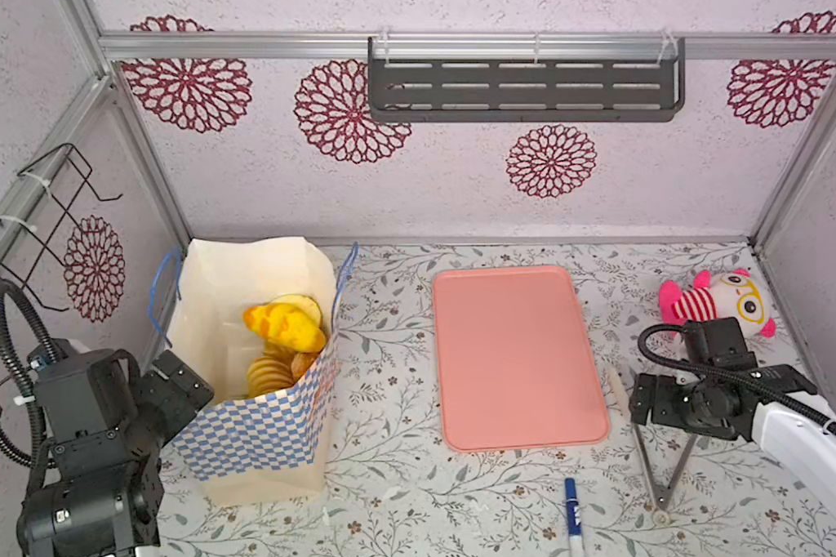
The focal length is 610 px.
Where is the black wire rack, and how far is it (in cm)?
(59, 182), 82.9 cm
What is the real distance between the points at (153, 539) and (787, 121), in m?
1.149
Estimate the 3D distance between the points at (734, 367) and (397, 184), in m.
0.713
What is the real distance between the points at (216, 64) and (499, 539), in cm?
86.0
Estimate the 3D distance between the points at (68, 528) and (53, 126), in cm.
67.5
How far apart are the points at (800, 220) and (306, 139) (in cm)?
95.5
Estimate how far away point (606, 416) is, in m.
0.980
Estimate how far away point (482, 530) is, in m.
0.871
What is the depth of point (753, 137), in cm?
110.8
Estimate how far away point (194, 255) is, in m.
0.844
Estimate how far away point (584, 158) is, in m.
1.146
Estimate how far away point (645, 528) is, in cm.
87.6
